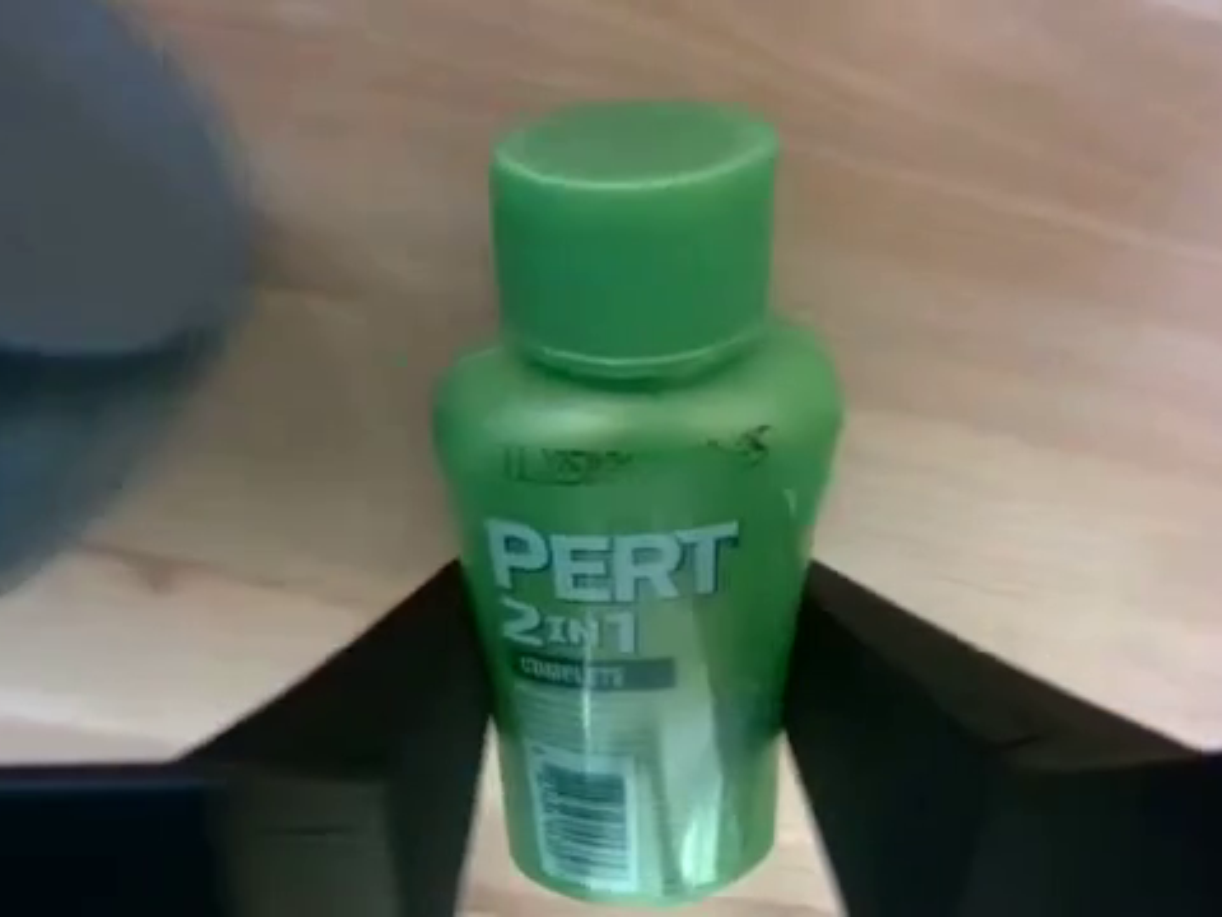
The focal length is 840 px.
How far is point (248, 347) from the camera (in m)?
0.10
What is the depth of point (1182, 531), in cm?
10.7
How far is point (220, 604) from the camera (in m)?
0.12
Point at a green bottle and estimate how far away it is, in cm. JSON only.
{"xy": [635, 510], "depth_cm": 7.3}
